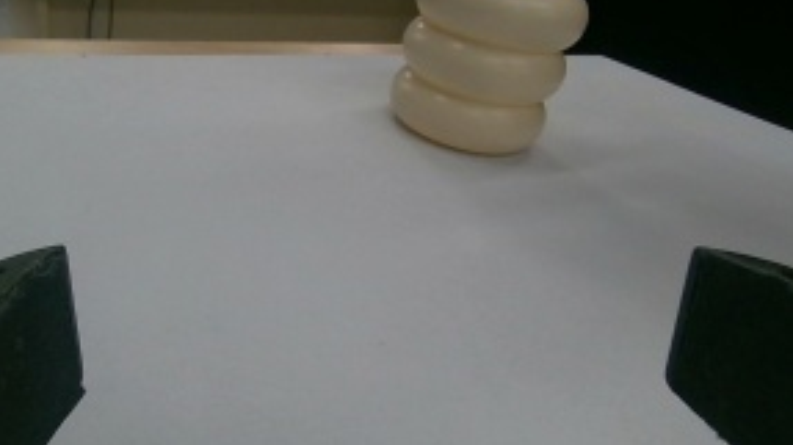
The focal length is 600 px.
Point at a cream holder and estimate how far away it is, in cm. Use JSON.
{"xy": [493, 29], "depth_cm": 33.6}
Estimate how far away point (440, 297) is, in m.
0.246
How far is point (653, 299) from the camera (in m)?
0.272
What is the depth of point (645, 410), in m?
0.209
